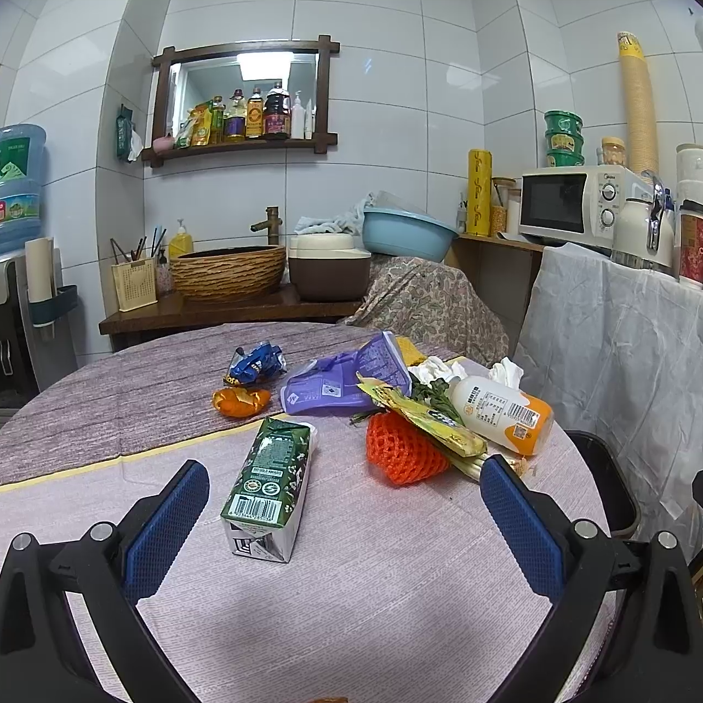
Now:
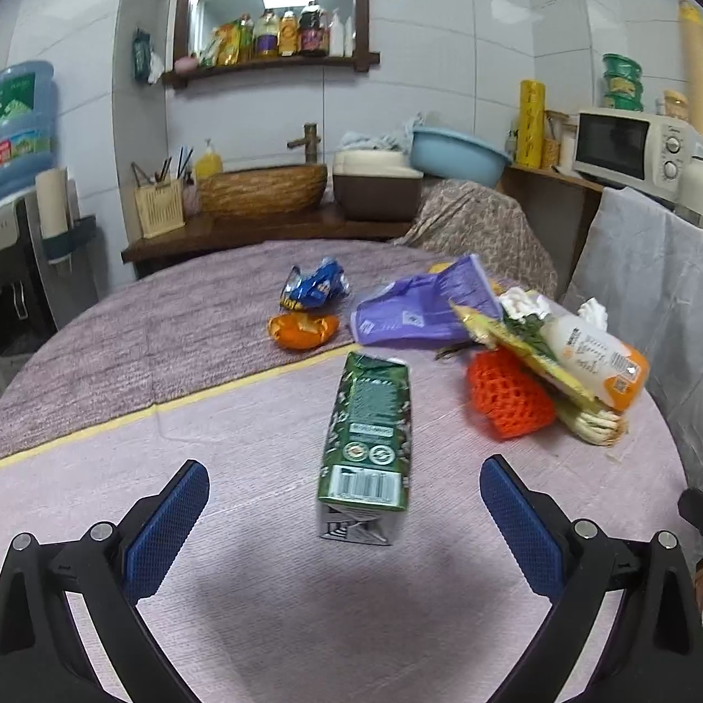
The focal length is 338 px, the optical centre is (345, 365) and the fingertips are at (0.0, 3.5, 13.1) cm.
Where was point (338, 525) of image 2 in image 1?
[243, 541]
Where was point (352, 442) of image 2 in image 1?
[251, 480]
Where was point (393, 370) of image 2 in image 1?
[295, 430]
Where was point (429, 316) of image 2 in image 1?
[347, 387]
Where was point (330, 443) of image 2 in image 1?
[237, 481]
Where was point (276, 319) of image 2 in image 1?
[219, 392]
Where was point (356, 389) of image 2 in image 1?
[263, 444]
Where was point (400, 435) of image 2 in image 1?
[289, 476]
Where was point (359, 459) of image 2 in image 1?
[253, 491]
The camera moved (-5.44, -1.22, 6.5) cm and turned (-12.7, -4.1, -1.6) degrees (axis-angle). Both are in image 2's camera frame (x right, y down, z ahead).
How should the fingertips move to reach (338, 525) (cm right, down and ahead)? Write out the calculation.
Same point in image 1: (243, 541)
Lens distortion: too large to triangulate
Depth ~ 16.2 cm
Right of the camera ~ -0.3 cm
Down from the camera ~ 8.3 cm
Offset = (right, down, depth) - fingertips = (-0.3, 8.3, 16.2) - (0.0, 3.5, 13.1) = (-0.3, 4.8, 3.1) cm
Between the fingers? no
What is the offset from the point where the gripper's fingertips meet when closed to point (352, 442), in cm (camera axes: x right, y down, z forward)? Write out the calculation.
Same point in image 1: (251, 480)
Lens distortion: too large to triangulate
Depth ~ 17.2 cm
Right of the camera = (x - centre x) * depth / focal length = (352 - 345) * 17.2 / 338 = 0.4 cm
Down from the camera = (y - centre y) * depth / focal length = (442 - 365) * 17.2 / 338 = 3.9 cm
Offset = (right, down, depth) - fingertips = (0.4, 3.9, 17.2) - (0.0, 3.5, 13.1) = (0.4, 0.4, 4.1) cm
Between the fingers? no
